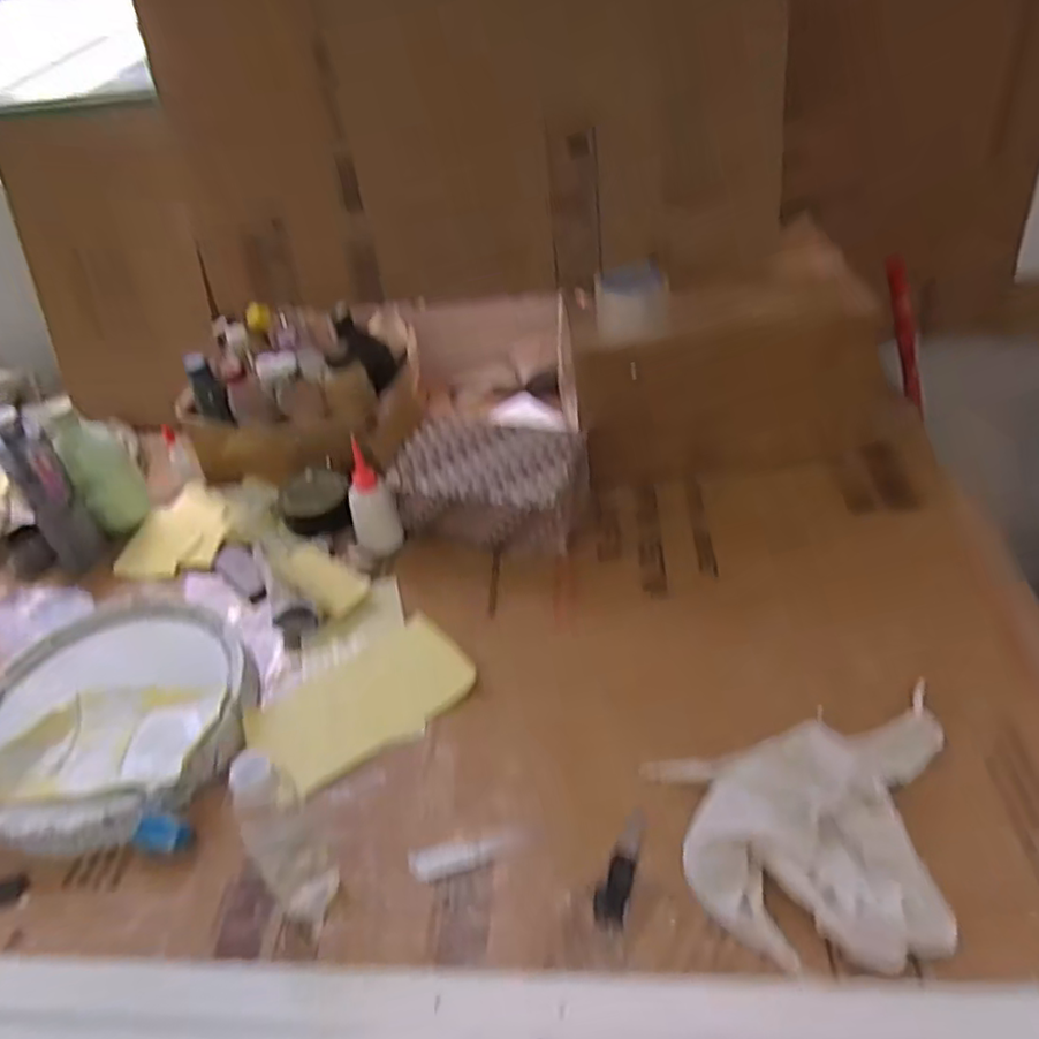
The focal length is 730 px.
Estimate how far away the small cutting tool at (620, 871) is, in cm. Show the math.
Edges: (637, 814), (607, 927)
Actual size parallel to the image plane ~ 10.2 cm
Apparent size = sqrt((637 - 607)**2 + (927 - 814)**2) = 117 px
Distance = focal length * actual size / apparent size = 730 * 10.2 / 117 = 63.6 cm
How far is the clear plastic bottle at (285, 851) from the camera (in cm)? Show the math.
Edges: (235, 759), (327, 912)
Actual size parallel to the image plane ~ 14.4 cm
Apparent size = sqrt((327 - 235)**2 + (912 - 759)**2) = 179 px
Distance = focal length * actual size / apparent size = 730 * 14.4 / 179 = 58.7 cm
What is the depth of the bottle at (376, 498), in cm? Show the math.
Edges: (351, 440), (387, 557)
Actual size parallel to the image plane ~ 15.8 cm
Apparent size = sqrt((387 - 351)**2 + (557 - 440)**2) = 122 px
Distance = focal length * actual size / apparent size = 730 * 15.8 / 122 = 94.5 cm
